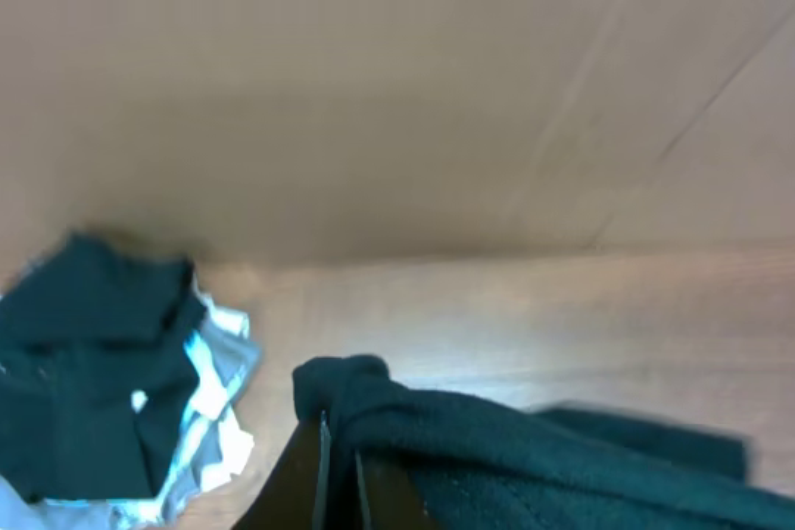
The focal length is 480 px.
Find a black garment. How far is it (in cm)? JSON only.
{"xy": [74, 345], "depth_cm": 39.2}
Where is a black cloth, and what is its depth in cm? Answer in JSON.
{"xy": [526, 488], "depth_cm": 9.9}
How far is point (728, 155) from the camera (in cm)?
46.8
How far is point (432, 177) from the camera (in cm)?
47.5
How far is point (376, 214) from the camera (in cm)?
52.9
